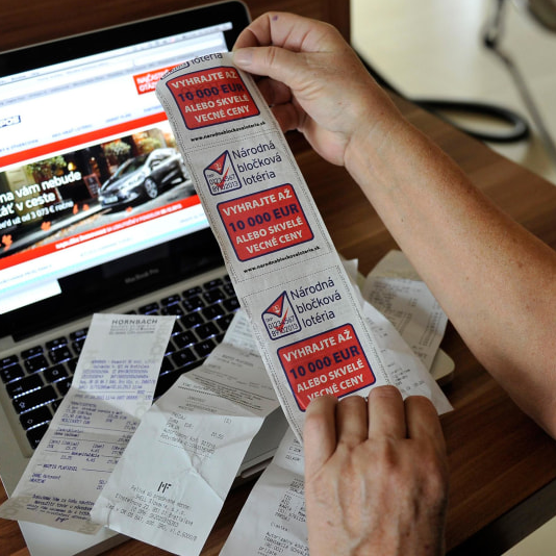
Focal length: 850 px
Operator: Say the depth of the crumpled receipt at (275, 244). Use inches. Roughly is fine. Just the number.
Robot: 23
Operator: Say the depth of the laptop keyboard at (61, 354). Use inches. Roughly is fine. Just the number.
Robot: 26
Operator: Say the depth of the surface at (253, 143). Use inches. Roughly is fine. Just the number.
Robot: 24
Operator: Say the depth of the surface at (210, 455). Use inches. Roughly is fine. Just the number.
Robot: 22
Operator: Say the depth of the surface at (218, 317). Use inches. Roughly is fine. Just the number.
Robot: 26
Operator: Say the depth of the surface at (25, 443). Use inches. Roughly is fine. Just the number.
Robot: 23
